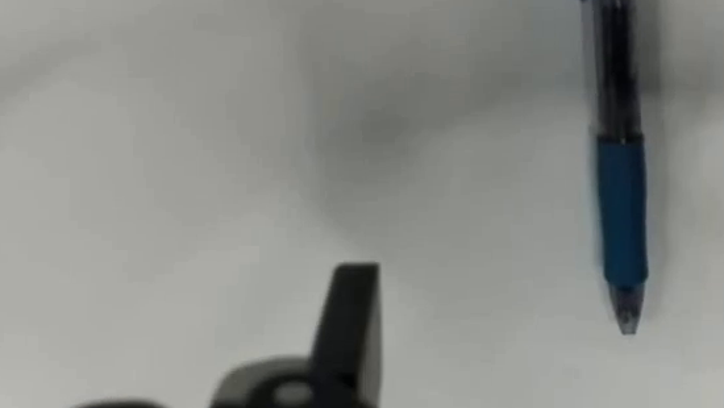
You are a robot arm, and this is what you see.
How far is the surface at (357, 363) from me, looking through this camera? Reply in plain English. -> The surface at (357, 363) has a depth from the camera of 12.8cm.
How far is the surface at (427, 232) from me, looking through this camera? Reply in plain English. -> The surface at (427, 232) has a depth from the camera of 24.7cm.
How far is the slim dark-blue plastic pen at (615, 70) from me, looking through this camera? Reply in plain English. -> The slim dark-blue plastic pen at (615, 70) has a depth from the camera of 22.3cm.
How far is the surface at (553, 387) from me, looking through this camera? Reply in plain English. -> The surface at (553, 387) has a depth from the camera of 26.1cm.
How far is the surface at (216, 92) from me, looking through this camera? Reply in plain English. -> The surface at (216, 92) has a depth from the camera of 23.8cm.
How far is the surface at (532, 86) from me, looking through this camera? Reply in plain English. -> The surface at (532, 86) has a depth from the camera of 23.0cm.
